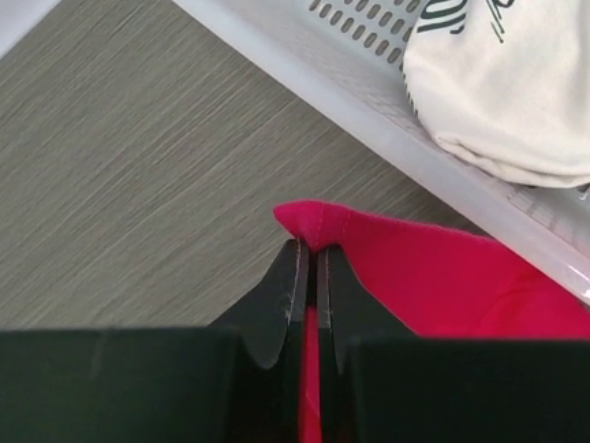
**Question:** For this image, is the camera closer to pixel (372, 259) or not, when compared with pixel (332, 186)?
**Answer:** yes

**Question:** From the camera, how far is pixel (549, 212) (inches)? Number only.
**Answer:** 9

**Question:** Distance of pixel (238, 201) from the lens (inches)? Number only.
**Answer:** 14

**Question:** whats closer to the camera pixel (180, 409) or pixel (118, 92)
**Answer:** pixel (180, 409)

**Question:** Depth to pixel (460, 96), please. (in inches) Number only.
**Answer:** 10

